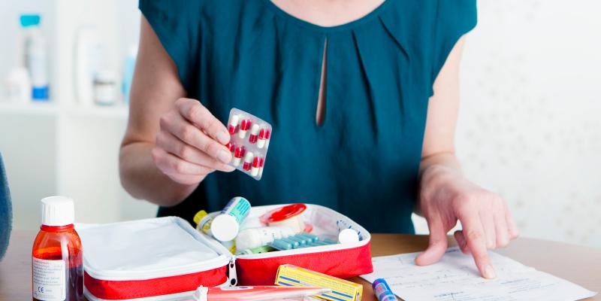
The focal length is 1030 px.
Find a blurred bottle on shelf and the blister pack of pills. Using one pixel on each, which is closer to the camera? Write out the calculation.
Blurred bottle on shelf: pixel (35, 56), depth ≈ 235.6 cm
Blister pack of pills: pixel (248, 142), depth ≈ 113.4 cm
Comparison: 113.4 < 235.6
Closer: blister pack of pills
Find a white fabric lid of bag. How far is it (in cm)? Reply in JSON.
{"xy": [142, 245], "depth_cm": 108.5}
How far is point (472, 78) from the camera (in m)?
2.390
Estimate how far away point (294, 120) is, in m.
1.454
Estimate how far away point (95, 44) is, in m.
2.310
